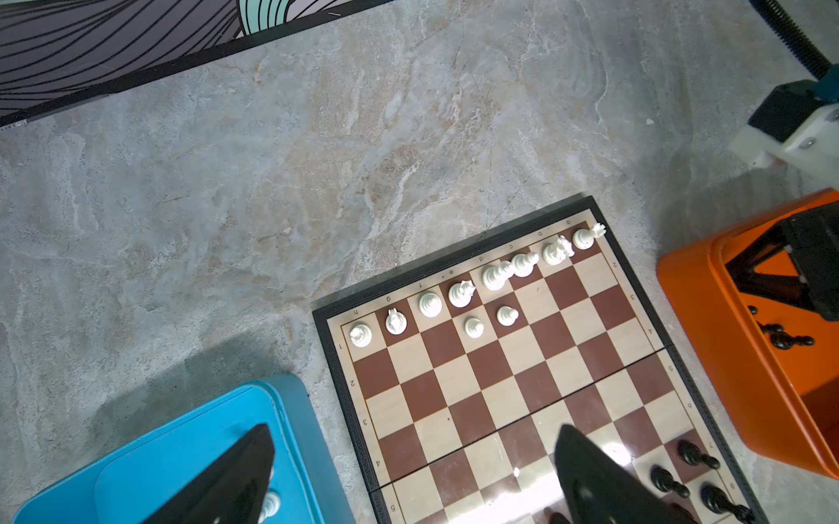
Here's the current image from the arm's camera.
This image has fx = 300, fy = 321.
Prompt: For a narrow frame that holds only half the photo, right or left, which half should go in so the part of the orange tray near (756, 372) is included?
Response: Right.

Prompt: If I nudge the black pawn near (662, 479) horizontally to increase its separation from the gripper, does it move left or right?
Response: Right.

Prompt: Gripper yanks the black pawn near (662, 479) sideways, camera view: which way does it go, right or left?
Response: Left.

Prompt: Scanning the photo from its left edge to its right, does the centre come before or after the orange tray near (756, 372)?
Response: Before.

